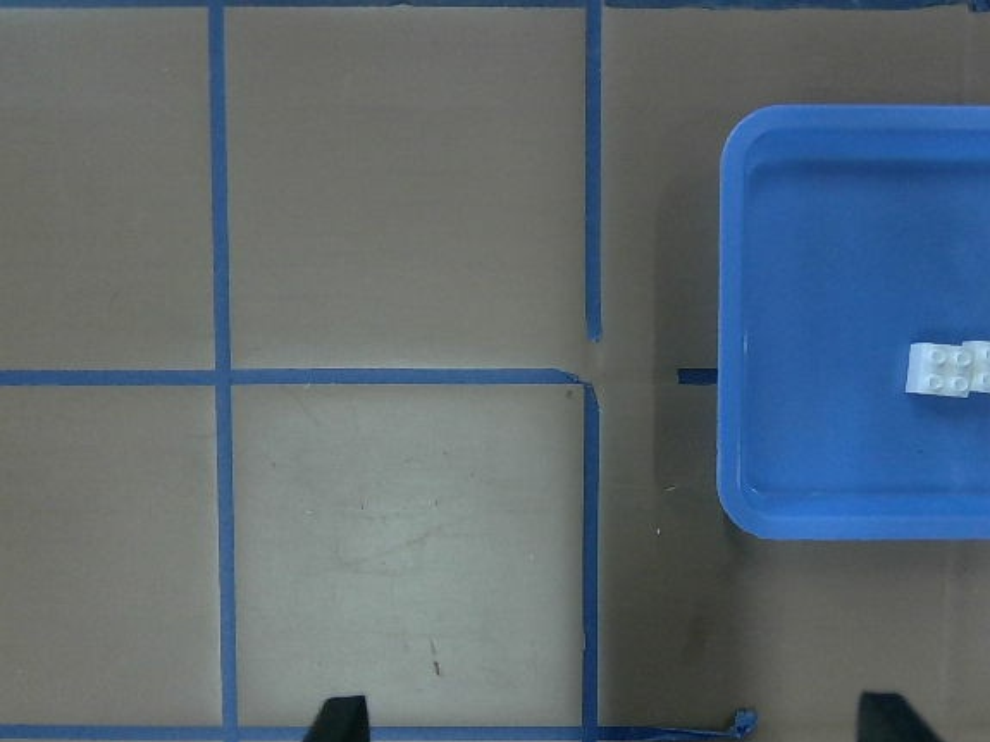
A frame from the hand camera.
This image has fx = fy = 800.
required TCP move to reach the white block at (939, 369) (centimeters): right 22.5; up 4.8; forward 35.0
